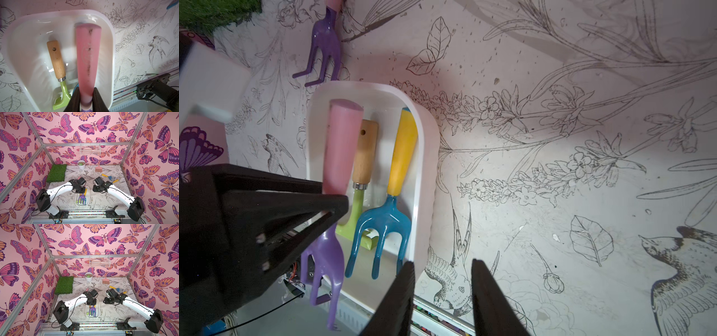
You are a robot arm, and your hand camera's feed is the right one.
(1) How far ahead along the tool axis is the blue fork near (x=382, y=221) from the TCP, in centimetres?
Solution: about 12.6 cm
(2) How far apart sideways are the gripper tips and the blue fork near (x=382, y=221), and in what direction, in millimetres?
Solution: left by 80 mm
